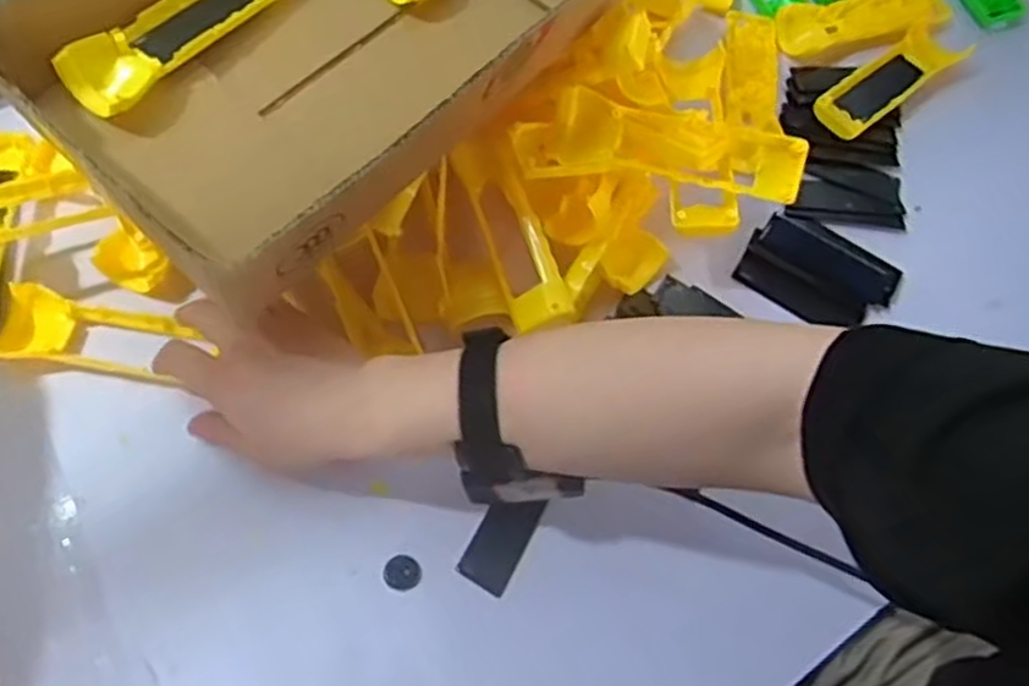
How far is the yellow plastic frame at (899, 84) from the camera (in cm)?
69.2
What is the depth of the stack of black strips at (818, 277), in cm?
60.5
